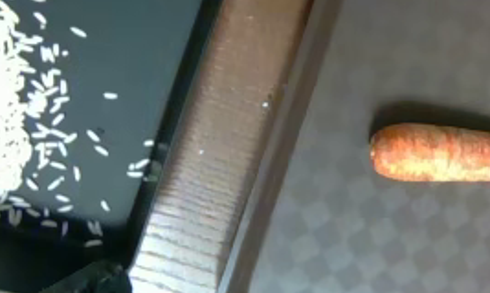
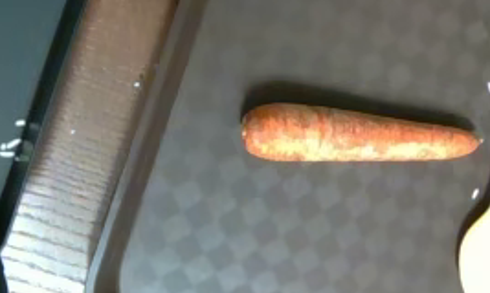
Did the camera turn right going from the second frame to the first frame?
no
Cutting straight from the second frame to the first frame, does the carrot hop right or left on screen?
right
